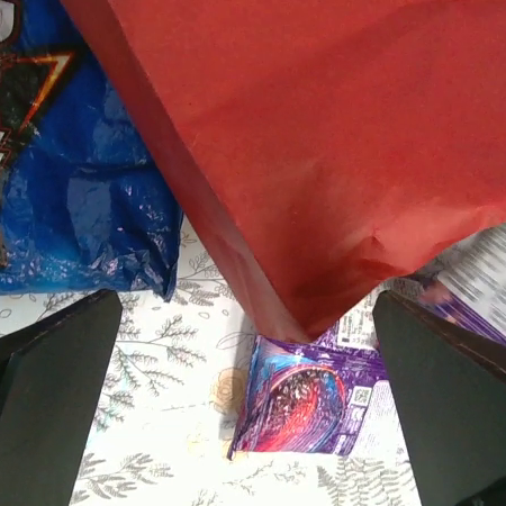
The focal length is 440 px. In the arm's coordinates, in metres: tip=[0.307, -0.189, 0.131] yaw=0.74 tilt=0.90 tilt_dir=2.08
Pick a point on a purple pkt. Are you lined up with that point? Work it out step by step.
Purple pkt: pixel (317, 398)
Spot straight below the gripper: (193, 276)
Gap right in the image ≈ 0.069 m
Gap up in the image ≈ -0.071 m
Image right, in the arm's axes = (cos(yaw), sin(yaw)) = (cos(0.74), sin(0.74)) = (0.738, 0.674)
Image up, in the arm's axes = (-sin(yaw), cos(yaw)) = (-0.674, 0.738)
Move = gap right · image right + gap up · image up = 0.069 · (0.738, 0.674) + (-0.071) · (-0.674, 0.738) = (0.099, -0.006) m
New position = tip + move = (0.307, -0.189) + (0.099, -0.006) = (0.406, -0.195) m
Distance to move = √(0.099² + (-0.006)²) = 0.099 m
Lined up (within 0.02 m)? 0.099 ≥ 0.02, so no
